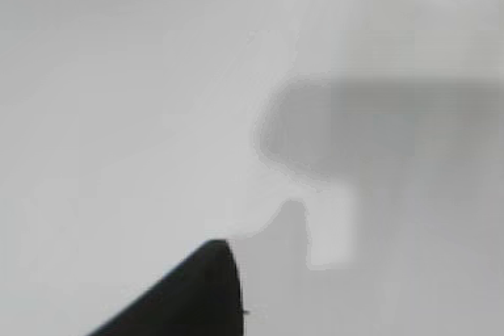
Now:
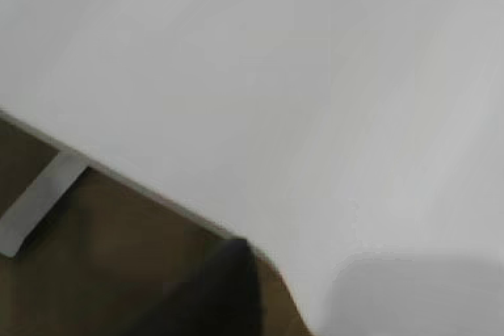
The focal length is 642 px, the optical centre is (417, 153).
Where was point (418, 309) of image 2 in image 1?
out of view
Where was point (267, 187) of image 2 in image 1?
out of view
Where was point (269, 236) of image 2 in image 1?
out of view
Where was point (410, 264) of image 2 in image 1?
out of view
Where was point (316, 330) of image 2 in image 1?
out of view
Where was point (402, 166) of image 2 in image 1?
out of view
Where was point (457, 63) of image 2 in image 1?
out of view
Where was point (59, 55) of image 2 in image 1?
out of view
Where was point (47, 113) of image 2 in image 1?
out of view
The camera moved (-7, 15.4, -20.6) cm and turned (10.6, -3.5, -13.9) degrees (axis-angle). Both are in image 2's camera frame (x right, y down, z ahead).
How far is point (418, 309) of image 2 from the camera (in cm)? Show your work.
Same point in image 1: out of view, so can't triangulate
Depth ≈ 27.4 cm
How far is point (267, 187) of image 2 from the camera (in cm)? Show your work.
Same point in image 1: out of view, so can't triangulate
Depth ≈ 29.9 cm
